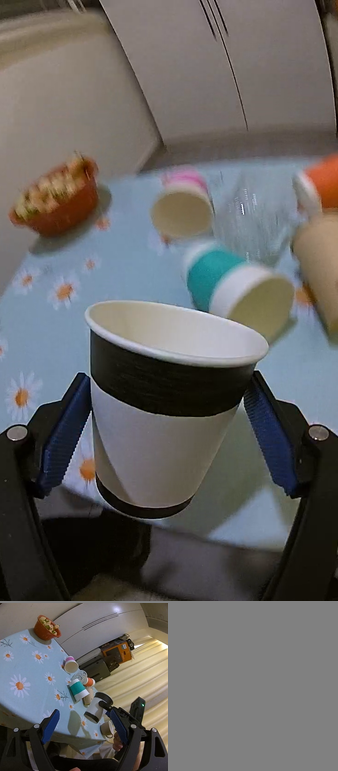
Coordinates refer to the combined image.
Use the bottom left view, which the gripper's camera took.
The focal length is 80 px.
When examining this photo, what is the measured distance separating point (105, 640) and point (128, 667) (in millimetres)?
718

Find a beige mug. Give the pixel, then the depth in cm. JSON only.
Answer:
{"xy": [106, 727], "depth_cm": 44.7}

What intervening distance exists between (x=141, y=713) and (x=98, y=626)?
1.629 m

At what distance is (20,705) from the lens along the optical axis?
0.139 m

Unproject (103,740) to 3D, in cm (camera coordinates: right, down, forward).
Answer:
(13.4, 37.5, 45.9)

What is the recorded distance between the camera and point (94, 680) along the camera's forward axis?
586mm

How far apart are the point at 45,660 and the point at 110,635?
62.48 inches

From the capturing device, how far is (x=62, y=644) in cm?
144.2

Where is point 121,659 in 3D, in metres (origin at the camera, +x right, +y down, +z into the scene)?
(0.761, -0.573, 1.446)

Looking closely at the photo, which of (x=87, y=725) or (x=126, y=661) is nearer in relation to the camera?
(x=87, y=725)

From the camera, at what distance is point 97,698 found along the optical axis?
25.4 cm

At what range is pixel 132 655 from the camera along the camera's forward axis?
134.5cm

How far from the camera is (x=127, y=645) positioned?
1.222 metres

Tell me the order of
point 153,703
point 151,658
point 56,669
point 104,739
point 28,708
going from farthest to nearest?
point 151,658 → point 153,703 → point 104,739 → point 56,669 → point 28,708

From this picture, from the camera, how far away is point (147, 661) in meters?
1.129

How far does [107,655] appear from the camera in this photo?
1405 mm

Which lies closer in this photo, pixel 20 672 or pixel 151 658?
pixel 20 672

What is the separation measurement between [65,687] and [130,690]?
1102 millimetres
